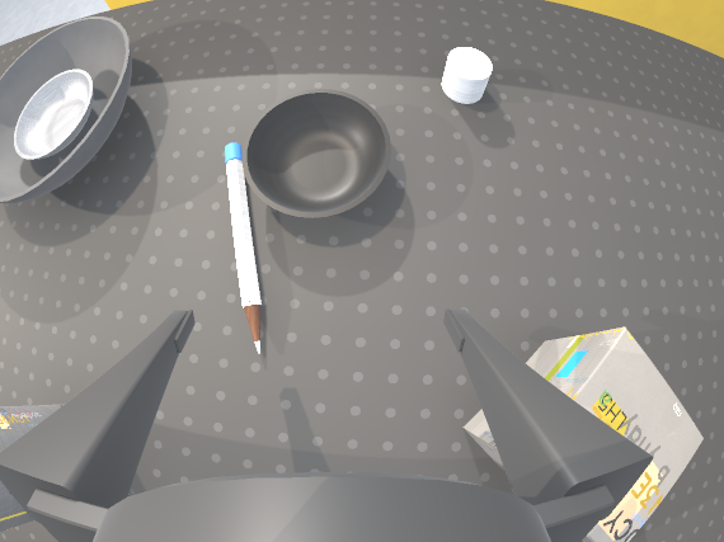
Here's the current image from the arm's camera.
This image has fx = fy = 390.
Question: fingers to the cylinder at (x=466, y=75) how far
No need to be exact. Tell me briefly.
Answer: approx 18 centimetres

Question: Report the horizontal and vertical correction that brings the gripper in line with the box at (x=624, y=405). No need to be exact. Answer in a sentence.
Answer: That's 12 centimetres to the right and 2 centimetres down.

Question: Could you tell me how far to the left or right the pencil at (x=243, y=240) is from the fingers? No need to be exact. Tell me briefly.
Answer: Roughly 4 centimetres to the left for the pencil at (x=243, y=240).

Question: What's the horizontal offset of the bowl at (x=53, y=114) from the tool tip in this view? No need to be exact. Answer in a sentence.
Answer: It comes to 23 centimetres to the left.

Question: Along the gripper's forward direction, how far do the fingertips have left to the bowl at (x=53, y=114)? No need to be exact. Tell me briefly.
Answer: Around 17 centimetres forward.

